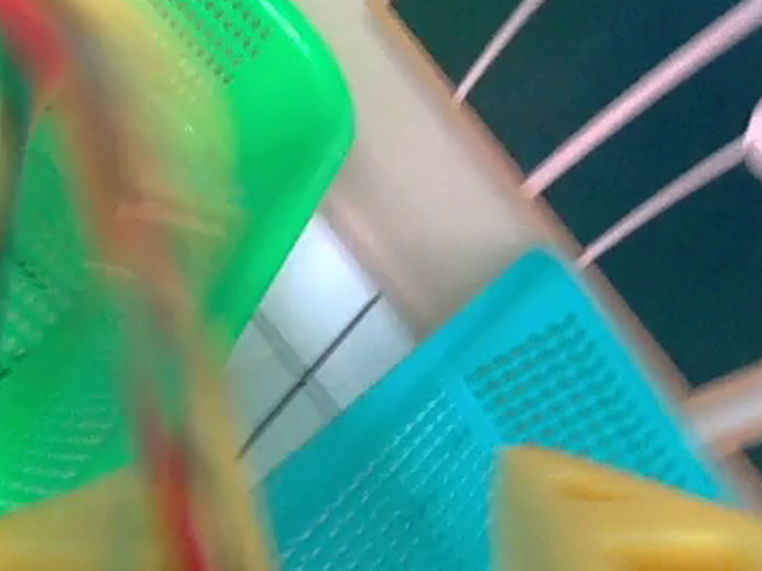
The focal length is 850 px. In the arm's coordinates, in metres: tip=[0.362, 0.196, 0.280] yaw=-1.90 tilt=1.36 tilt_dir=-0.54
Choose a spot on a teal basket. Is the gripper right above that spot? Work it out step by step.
Teal basket: pixel (382, 503)
Going straight down, the gripper lands: below the image
Offset right in the image ≈ 0.252 m
Offset up in the image ≈ 0.169 m
Image right, in the arm's axes = (cos(yaw), sin(yaw)) = (cos(-1.90), sin(-1.90)) = (-0.323, -0.946)
Image up, in the arm's axes = (-sin(yaw), cos(yaw)) = (0.946, -0.323)
Move = offset right × image right + offset up × image up = 0.252 × (-0.323, -0.946) + 0.169 × (0.946, -0.323) = (0.078, -0.293) m
Goal = tip + move = (0.362, 0.196) + (0.078, -0.293) = (0.440, -0.097) m
Distance to move = √(0.078² + (-0.293)²) = 0.303 m
Lined up (within 0.02 m)? 0.303 ≥ 0.02, so no
